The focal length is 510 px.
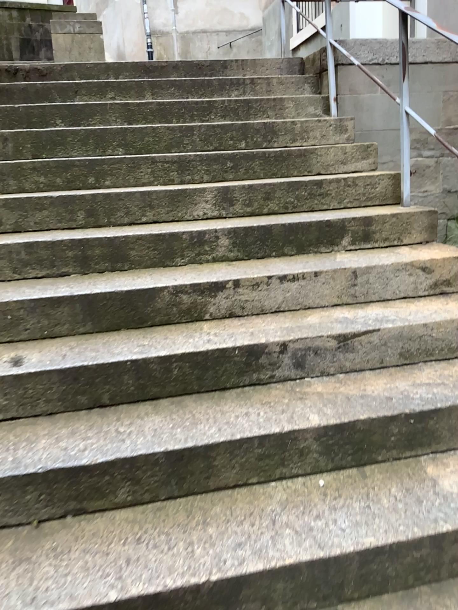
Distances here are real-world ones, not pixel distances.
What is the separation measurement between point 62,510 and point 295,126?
2.70 m

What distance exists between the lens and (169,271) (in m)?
2.15

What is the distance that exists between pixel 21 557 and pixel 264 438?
0.71 m

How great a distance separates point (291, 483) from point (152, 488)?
41 cm

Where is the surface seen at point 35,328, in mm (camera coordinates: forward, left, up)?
(1896, 713, -113)

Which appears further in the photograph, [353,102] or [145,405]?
[353,102]

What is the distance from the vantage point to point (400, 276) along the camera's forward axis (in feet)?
7.16

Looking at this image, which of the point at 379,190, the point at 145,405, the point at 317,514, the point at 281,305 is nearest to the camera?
the point at 317,514

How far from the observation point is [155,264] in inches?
88.6

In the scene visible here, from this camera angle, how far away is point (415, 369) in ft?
6.15

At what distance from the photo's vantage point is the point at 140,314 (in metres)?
1.99

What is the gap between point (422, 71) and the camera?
11.9 ft

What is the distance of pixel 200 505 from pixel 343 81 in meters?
3.06

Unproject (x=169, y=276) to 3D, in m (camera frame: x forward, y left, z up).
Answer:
(2.08, 0.24, 0.09)

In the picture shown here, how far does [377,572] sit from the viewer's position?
1317 mm

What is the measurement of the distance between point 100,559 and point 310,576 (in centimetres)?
53

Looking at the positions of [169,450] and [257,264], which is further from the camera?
[257,264]

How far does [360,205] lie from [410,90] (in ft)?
4.74

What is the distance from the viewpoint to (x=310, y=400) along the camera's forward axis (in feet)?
5.59

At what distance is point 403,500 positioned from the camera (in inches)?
57.0

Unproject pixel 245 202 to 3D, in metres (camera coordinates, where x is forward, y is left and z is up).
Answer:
(2.64, -0.09, 0.50)

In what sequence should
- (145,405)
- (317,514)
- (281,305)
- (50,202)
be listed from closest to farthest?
(317,514)
(145,405)
(281,305)
(50,202)

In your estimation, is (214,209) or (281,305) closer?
(281,305)
